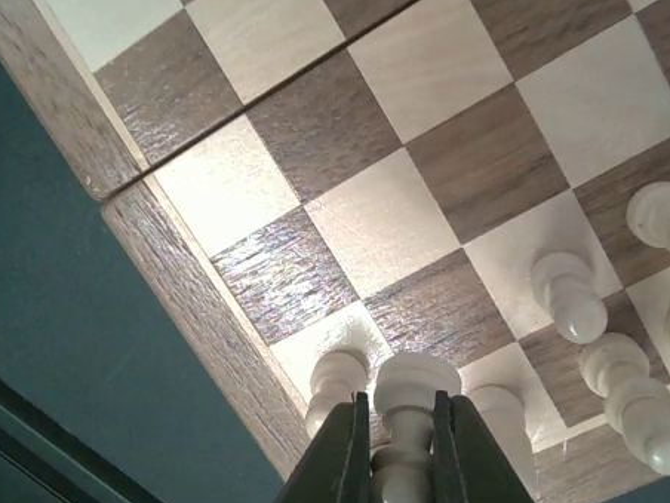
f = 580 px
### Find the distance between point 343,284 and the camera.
roughly 156 mm

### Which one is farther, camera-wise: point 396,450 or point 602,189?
point 602,189

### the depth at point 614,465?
roughly 157 mm

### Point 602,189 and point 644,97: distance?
roughly 23 mm

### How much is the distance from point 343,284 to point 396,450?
roughly 72 mm

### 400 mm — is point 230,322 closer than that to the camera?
yes

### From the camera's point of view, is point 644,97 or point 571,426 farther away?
point 571,426

